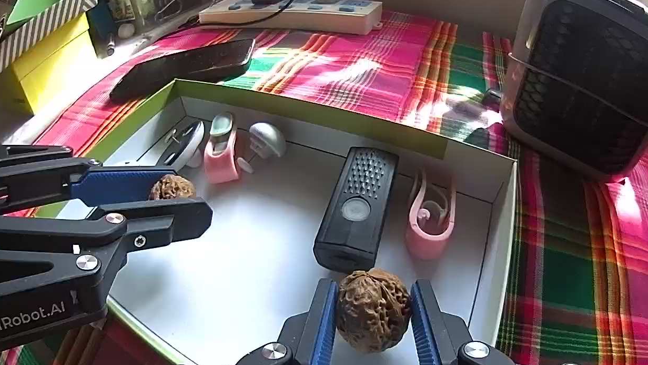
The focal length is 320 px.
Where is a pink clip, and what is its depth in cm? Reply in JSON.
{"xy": [429, 216], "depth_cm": 15.4}
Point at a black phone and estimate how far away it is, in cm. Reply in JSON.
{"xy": [228, 59], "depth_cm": 26.9}
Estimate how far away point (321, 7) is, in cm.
33.7
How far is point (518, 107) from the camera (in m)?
0.20
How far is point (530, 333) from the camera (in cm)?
13.4
